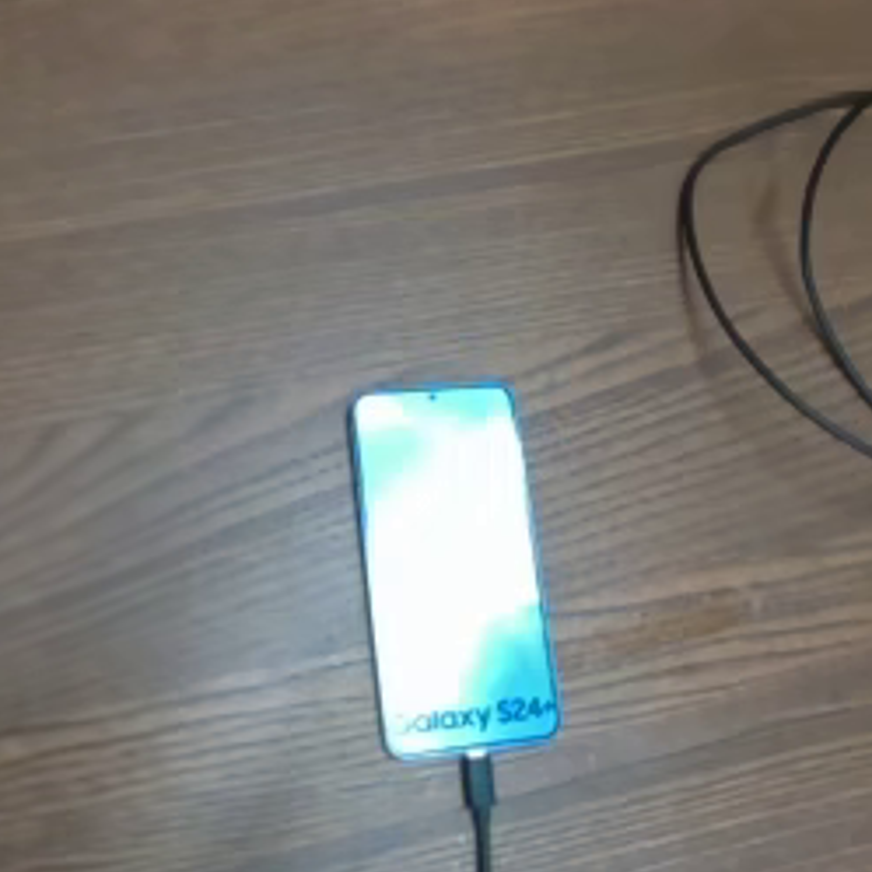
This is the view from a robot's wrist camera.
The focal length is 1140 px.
- the phone real width: 7.6 centimetres
- depth of the phone: 49.3 centimetres
- the phone len: 15.6 centimetres
